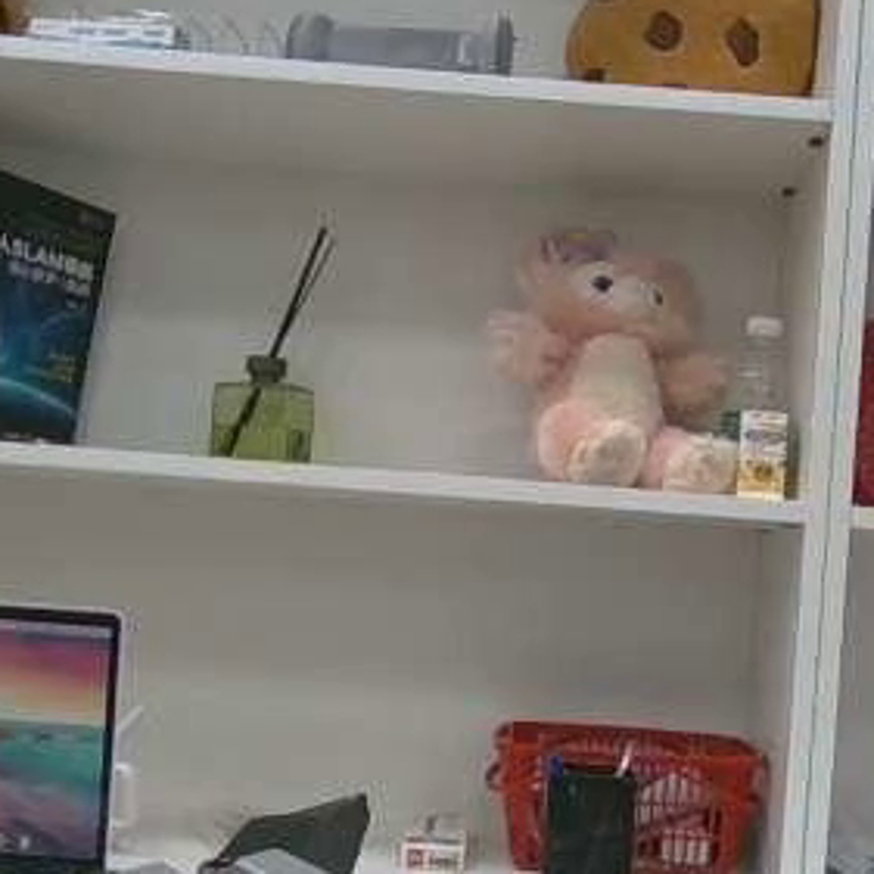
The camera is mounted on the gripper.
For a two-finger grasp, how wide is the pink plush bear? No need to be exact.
About 211 millimetres
